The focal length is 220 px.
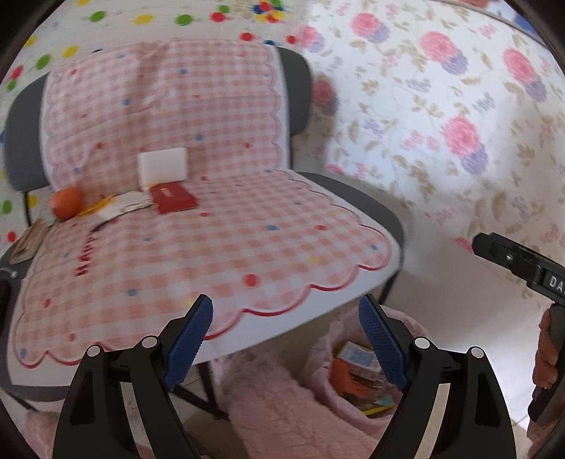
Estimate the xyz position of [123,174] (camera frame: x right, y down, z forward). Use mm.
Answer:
(-328, -136, 341)

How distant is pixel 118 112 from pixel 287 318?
45.7 centimetres

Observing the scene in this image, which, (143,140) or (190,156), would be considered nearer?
(143,140)

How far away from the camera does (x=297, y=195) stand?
1.347ft

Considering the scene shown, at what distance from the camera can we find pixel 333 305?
236 mm

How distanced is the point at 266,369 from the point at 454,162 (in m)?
0.642

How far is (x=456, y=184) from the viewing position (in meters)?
0.431

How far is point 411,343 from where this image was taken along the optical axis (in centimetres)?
6.7

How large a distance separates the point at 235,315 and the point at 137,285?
0.104 meters

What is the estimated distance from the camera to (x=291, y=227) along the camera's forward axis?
0.314 m

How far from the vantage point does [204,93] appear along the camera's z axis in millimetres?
358

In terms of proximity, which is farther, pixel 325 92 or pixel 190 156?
pixel 325 92

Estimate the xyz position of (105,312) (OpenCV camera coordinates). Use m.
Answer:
(-0.170, 0.068, 0.147)

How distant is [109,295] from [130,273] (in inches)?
1.37

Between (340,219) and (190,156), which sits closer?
(340,219)

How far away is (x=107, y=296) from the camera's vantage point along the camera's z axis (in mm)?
159

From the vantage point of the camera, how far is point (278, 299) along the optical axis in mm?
215
